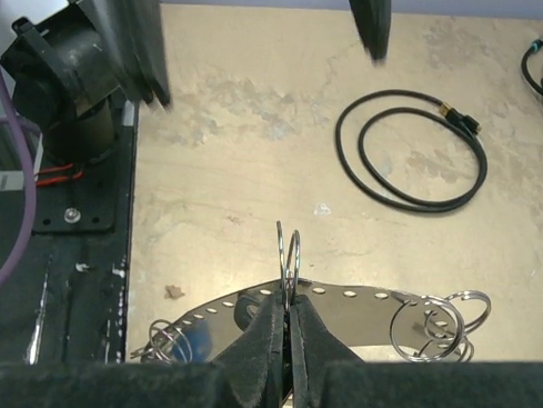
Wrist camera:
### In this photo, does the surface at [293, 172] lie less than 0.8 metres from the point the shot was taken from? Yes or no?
Yes.

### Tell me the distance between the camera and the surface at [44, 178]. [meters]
0.448 metres.

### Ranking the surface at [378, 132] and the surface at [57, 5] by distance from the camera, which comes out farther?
The surface at [378, 132].

